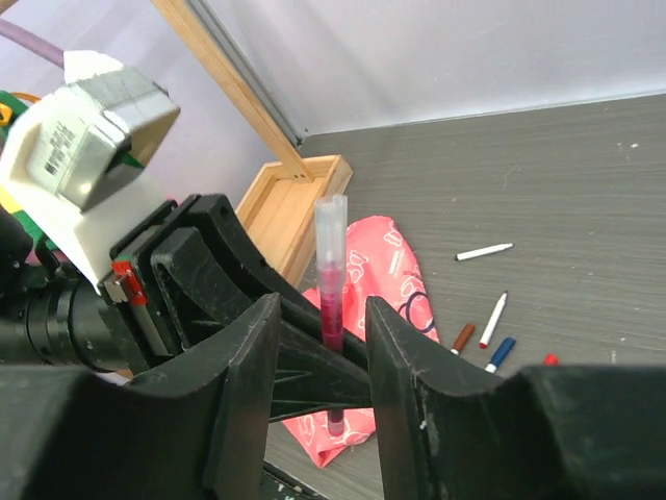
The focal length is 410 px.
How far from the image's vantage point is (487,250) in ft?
1.971

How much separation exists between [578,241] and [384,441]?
551 mm

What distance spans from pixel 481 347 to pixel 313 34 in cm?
67.5

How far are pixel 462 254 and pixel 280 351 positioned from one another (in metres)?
0.493

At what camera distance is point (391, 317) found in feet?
0.388

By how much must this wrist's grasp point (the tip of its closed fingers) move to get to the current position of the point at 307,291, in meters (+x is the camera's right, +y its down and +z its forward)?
(-0.032, 0.044, 0.550)

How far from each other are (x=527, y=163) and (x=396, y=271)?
0.282m

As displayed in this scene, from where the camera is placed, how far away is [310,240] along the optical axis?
30.85 inches

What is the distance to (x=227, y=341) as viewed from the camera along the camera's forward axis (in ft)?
0.323

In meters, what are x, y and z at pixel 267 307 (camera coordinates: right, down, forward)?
(-0.019, 0.017, 0.129)

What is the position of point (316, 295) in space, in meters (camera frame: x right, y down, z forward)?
(-0.017, 0.064, 0.651)

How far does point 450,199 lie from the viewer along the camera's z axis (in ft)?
2.301

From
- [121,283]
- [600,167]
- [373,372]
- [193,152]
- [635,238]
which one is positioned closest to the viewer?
[373,372]

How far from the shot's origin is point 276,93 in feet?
3.328

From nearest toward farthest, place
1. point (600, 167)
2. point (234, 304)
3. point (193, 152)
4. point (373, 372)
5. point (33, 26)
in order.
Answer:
1. point (373, 372)
2. point (234, 304)
3. point (600, 167)
4. point (33, 26)
5. point (193, 152)

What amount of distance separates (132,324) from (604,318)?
1.680ft

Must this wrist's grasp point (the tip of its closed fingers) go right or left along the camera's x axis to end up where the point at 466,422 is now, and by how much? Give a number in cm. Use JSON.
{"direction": "right", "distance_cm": 1.9}

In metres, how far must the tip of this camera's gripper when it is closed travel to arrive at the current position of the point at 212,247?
0.067

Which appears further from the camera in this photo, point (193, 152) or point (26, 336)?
point (193, 152)

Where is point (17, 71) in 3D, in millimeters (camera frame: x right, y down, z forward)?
(-499, -295, 651)

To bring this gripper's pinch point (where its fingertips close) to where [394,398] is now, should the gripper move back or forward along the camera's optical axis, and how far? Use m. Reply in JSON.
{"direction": "back", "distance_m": 0.064}

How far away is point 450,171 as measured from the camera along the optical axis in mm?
741

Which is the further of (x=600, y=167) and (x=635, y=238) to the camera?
(x=600, y=167)

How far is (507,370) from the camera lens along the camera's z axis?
0.495 meters

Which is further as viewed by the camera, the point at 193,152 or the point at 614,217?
the point at 193,152

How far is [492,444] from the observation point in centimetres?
4.4

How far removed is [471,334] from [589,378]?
0.545m
